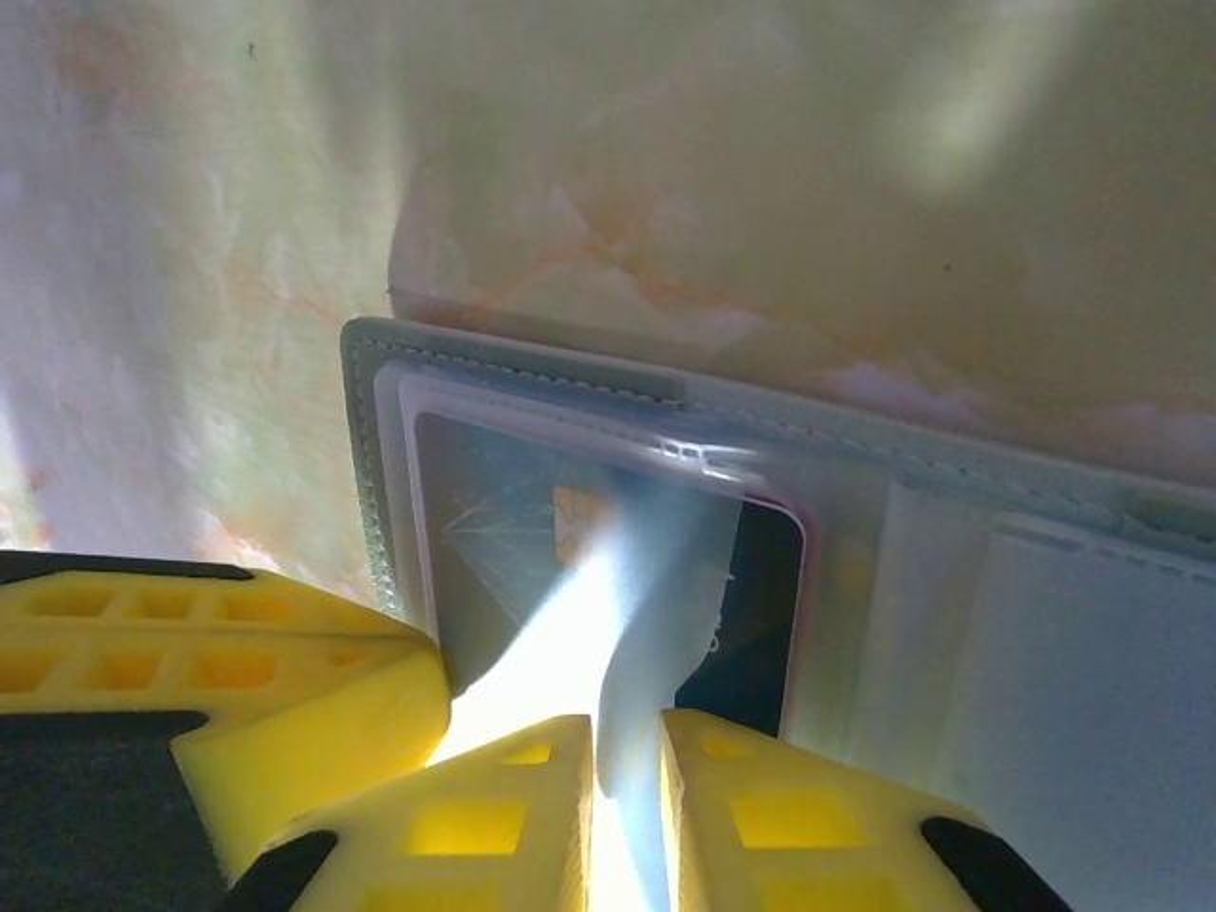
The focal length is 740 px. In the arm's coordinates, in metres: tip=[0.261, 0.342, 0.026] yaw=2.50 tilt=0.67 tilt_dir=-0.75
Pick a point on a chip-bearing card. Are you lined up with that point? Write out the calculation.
Chip-bearing card: pixel (513, 551)
Where the gripper would land if lowered vertically: (643, 732)
Gap right in the picture ≈ -0.021 m
Gap up in the picture ≈ 0.021 m
Picture right, in the arm's axes = (cos(yaw), sin(yaw)) = (cos(2.50), sin(2.50)) = (-0.801, 0.598)
Picture up, in the arm's axes = (-sin(yaw), cos(yaw)) = (-0.598, -0.801)
Move = gap right × picture right + gap up × picture up = -0.021 × (-0.801, 0.598) + 0.021 × (-0.598, -0.801) = (0.004, -0.029) m
New position = tip + move = (0.261, 0.342) + (0.004, -0.029) = (0.265, 0.313) m
Length of the move = √(0.004² + (-0.029)²) = 0.029 m
Lined up (within 0.02 m)? 0.029 ≥ 0.02, so no
